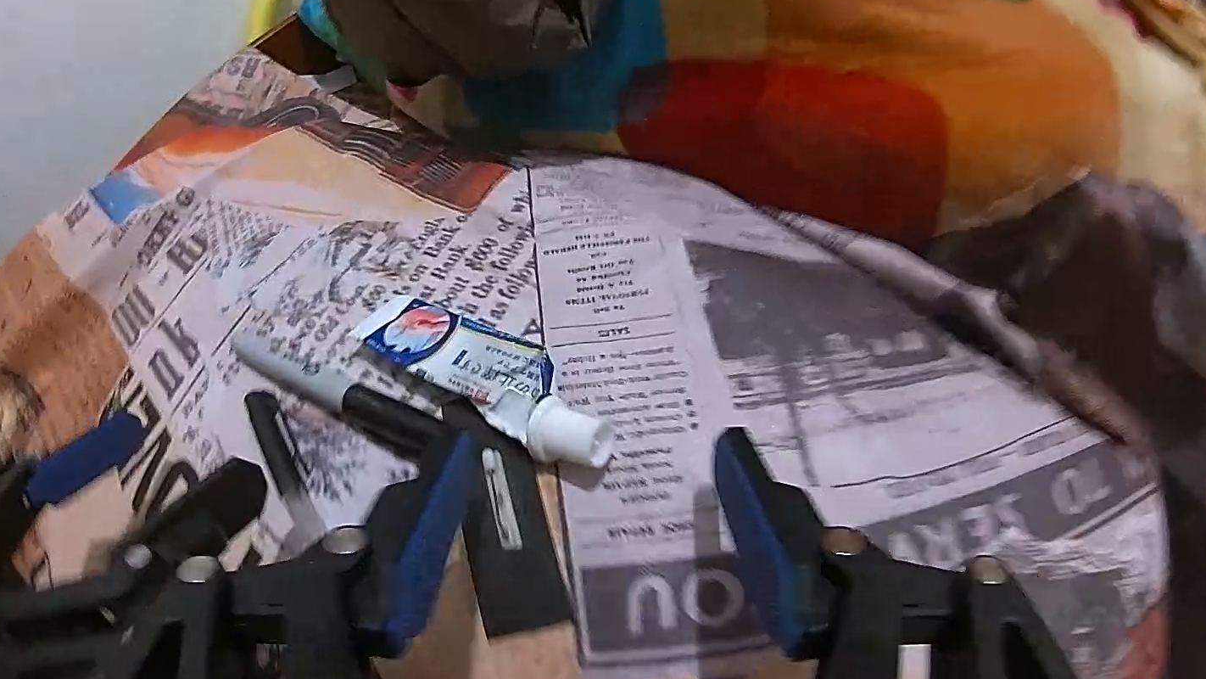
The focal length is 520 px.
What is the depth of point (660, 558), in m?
0.13
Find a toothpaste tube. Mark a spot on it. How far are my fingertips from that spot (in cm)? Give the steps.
Where the fingertips would meet: pixel (591, 455), depth ≈ 12.9 cm
Toothpaste tube: pixel (506, 375), depth ≈ 15.3 cm
Forward = object depth - fingertip depth = 15.3 - 12.9 = 2.4 cm
Right of the fingertips ≈ -2.5 cm
Down from the fingertips ≈ -1.7 cm
Total distance = sqrt(forward^2 + right^2 + down^2) = sqrt(2.4^2 + (-2.5)^2 + (-1.7)^2) = 3.9 cm
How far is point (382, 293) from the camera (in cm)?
19.8
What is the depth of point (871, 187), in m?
0.21
